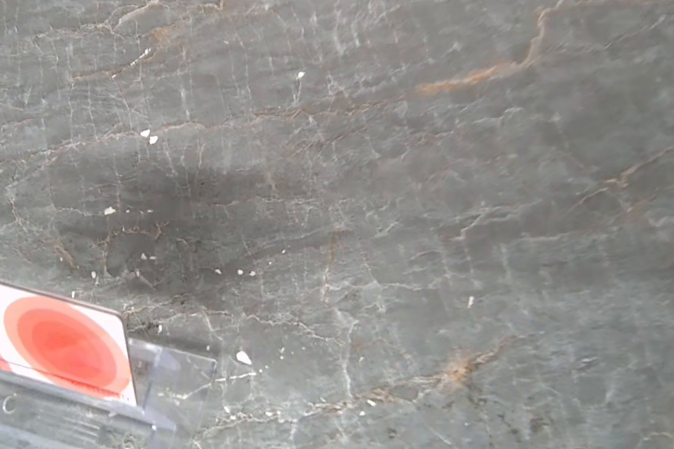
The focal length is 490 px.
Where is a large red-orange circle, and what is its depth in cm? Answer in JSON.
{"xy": [62, 344], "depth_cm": 19.0}
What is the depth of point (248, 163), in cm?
31.5
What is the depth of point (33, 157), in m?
0.323
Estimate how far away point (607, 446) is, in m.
0.258
